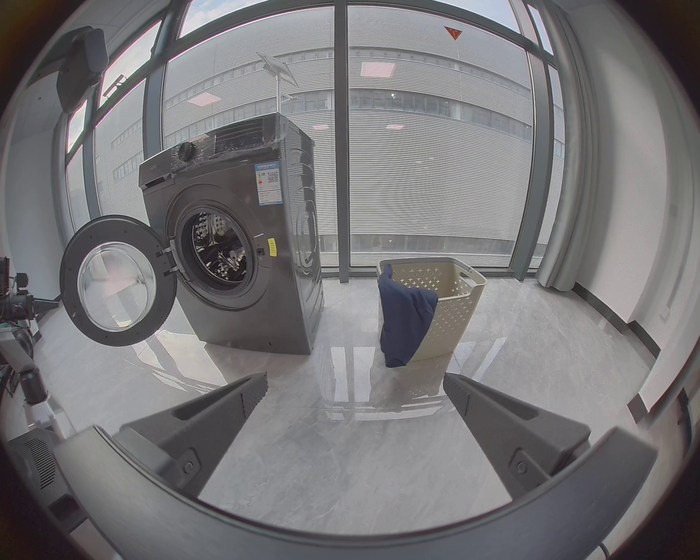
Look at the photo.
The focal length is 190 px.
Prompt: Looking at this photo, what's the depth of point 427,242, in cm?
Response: roughly 134.3 cm

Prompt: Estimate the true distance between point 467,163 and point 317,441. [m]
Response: roughly 1.655 m

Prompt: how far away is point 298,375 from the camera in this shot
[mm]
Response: roughly 678 mm

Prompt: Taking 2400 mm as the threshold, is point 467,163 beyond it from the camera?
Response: no

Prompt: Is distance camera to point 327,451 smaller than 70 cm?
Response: yes

